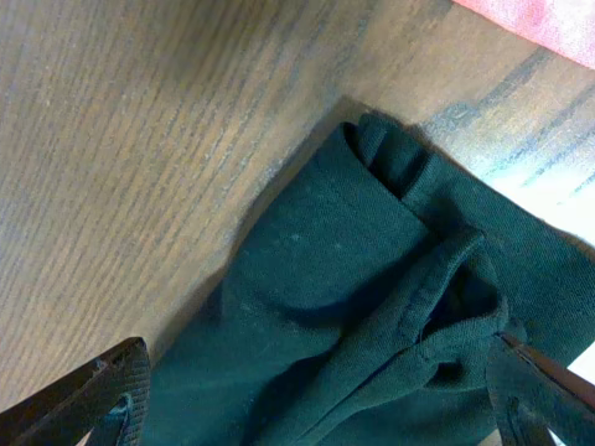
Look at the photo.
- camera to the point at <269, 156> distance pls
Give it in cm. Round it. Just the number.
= 18
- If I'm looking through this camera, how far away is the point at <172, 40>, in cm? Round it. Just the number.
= 17
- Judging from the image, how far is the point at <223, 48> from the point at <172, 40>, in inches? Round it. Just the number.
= 1
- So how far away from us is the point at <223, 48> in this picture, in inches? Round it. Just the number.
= 7
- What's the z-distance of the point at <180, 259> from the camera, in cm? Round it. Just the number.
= 21
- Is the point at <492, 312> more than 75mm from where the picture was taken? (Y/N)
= Y.
